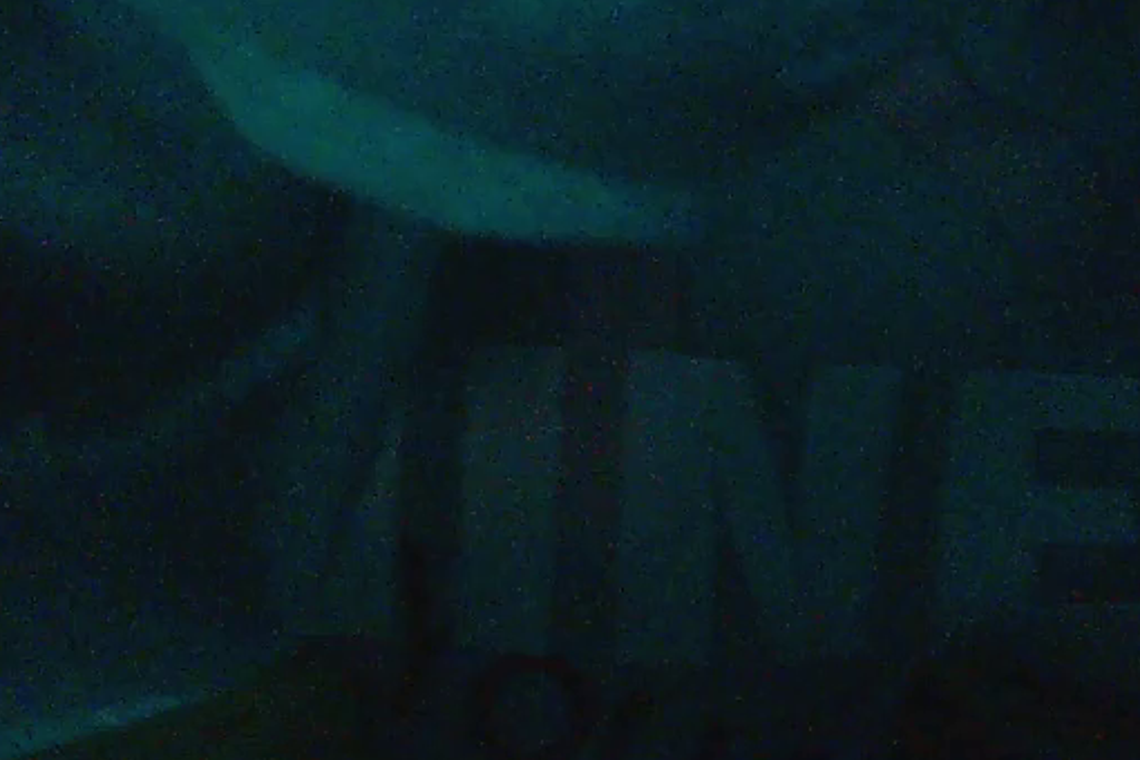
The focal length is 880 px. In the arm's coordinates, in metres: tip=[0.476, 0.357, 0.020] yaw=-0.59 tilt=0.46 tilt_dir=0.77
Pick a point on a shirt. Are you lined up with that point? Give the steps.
Shirt: at (472, 182)
Where the gripper would land: (631, 715)
Gap right in the image ~ -0.016 m
Gap up in the image ~ 0.056 m
Image right, in the arm's axes = (cos(yaw), sin(yaw)) = (cos(-0.59), sin(-0.59)) = (0.831, -0.556)
Image up, in the arm's axes = (-sin(yaw), cos(yaw)) = (0.556, 0.831)
Move = gap right * image right + gap up * image up = -0.016 * (0.831, -0.556) + 0.056 * (0.556, 0.831) = (0.018, 0.055) m
Goal = tip + move = (0.476, 0.357) + (0.018, 0.055) = (0.494, 0.412) m
Length of the move = sqrt(0.018**2 + 0.055**2) = 0.058 m
Lined up (within 0.02 m)? 0.058 >= 0.02, so no
